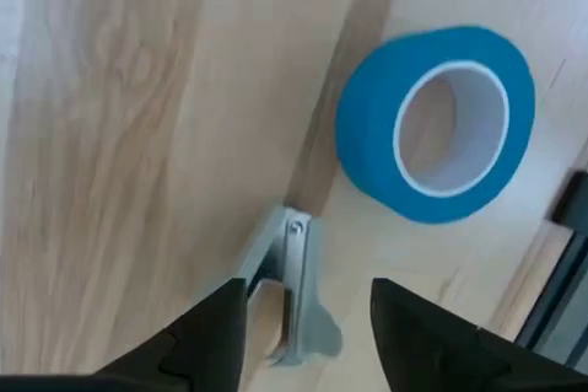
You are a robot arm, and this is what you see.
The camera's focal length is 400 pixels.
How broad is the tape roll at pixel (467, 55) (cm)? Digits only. 6.4
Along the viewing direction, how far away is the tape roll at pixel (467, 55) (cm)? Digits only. 11.8
